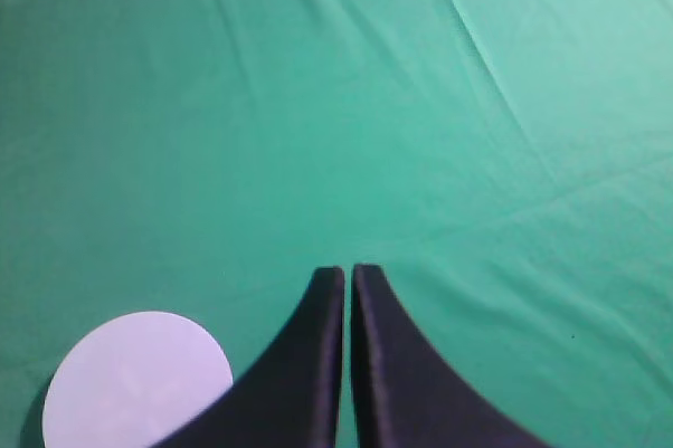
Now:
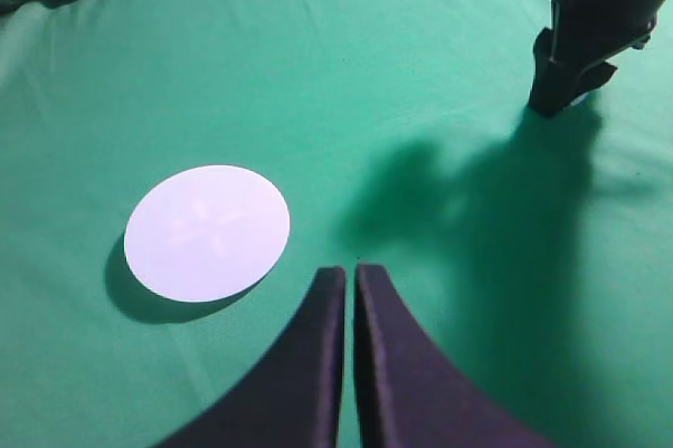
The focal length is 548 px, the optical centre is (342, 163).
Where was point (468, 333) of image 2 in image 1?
out of view
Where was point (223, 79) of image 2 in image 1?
[140, 166]
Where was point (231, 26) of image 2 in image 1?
[145, 77]
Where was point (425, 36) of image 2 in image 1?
[375, 126]
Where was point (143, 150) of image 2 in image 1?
[46, 274]
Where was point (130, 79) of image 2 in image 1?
[14, 153]
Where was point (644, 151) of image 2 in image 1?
[579, 310]
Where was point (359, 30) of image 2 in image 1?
[302, 106]
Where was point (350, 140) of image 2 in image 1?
[297, 273]
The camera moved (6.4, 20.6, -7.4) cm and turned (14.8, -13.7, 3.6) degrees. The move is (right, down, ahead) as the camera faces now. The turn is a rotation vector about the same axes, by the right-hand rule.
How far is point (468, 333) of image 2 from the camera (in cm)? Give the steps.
Match in image 1: out of view, so can't triangulate
Depth ≈ 33.6 cm
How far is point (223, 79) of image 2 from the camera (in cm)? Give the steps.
Match in image 1: (140, 166)
Lens distortion: small
With the camera's turn undone = (140, 166) rotated by (-14.8, 13.7, -3.6) degrees = (280, 316)
Shift in y = 316 - 79 = 237 px
Pixels from centre = 316 - 163 = 153 px
Depth = (focal length * move down - pixels from centre * move ahead) / shift = (548 * 20.6 - 153 * (-7.4)) / 237 = (11288.8 - (-1132.2)) / 237 = 12421 / 237 = 52.4 cm
